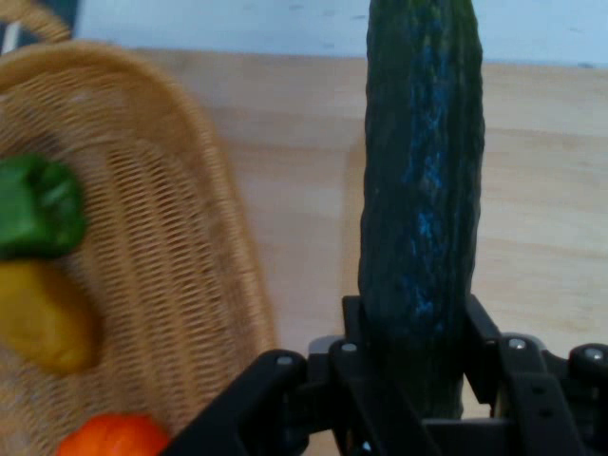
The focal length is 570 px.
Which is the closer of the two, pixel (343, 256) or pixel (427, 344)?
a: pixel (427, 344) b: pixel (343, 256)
a
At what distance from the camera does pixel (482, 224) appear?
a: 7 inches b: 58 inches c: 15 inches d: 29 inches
c
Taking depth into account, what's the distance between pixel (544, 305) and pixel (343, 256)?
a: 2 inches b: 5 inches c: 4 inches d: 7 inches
b
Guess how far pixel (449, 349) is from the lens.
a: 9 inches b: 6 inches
b
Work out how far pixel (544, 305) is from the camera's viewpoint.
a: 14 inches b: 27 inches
a
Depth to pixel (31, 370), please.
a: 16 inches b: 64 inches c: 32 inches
a
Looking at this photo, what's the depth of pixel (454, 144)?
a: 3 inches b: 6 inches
b
